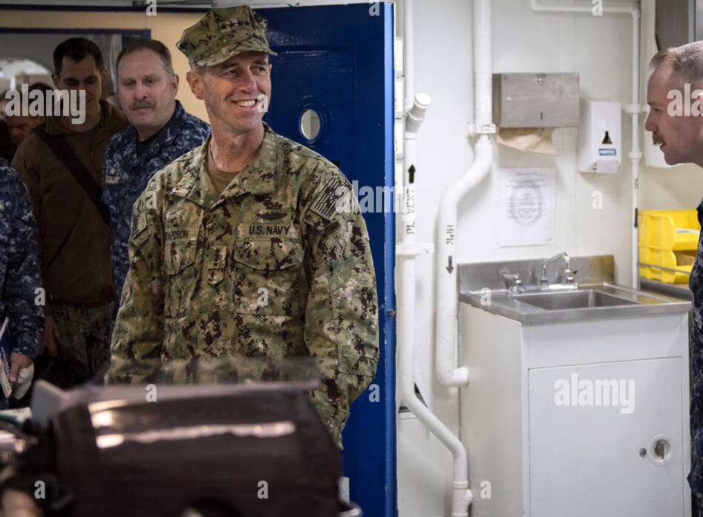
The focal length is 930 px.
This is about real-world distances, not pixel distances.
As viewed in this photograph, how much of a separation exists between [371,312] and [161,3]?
2.20 metres

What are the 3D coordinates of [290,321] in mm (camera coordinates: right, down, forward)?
(-147, 151, 2255)

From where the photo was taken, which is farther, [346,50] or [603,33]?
[603,33]

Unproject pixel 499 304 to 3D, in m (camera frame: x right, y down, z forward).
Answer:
(0.64, 0.20, 4.01)

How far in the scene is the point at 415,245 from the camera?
4072 mm

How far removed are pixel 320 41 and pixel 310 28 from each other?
0.07 meters

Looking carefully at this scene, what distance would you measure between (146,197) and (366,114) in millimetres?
1222

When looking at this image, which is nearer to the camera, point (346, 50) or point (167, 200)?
point (167, 200)

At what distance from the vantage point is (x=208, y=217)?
230 centimetres

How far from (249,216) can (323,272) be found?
0.23 meters

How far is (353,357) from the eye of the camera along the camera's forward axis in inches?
85.0

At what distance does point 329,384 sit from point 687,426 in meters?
2.45

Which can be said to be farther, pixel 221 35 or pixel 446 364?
pixel 446 364

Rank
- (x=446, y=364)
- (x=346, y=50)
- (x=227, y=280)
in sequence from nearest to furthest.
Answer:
(x=227, y=280), (x=346, y=50), (x=446, y=364)

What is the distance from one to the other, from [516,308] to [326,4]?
1477 mm

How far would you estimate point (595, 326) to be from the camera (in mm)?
3898

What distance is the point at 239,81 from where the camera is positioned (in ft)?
7.50

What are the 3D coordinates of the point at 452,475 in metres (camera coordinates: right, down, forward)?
(0.47, 1.00, 4.35)

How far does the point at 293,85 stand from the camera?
3.58m

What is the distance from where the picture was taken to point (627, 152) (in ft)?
14.7

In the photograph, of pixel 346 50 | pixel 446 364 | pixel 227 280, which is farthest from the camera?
pixel 446 364

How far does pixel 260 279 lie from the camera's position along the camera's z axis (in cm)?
225

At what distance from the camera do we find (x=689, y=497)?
4.03 m
